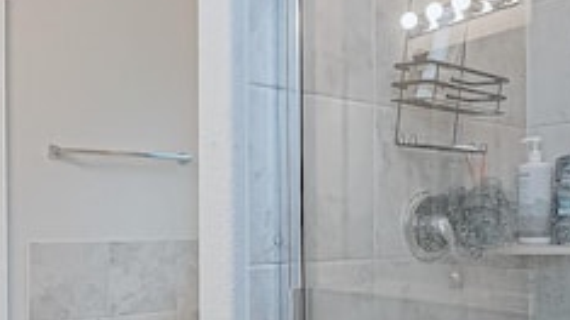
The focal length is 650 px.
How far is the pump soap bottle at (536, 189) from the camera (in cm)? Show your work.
Edge pixels: (534, 135), (534, 243)
Actual size: about 20.5 cm
Size in the image = 243 - 135 = 108 px
Depth = focal length * actual size / size in the image = 650 * 20.5 / 108 = 123.4 cm
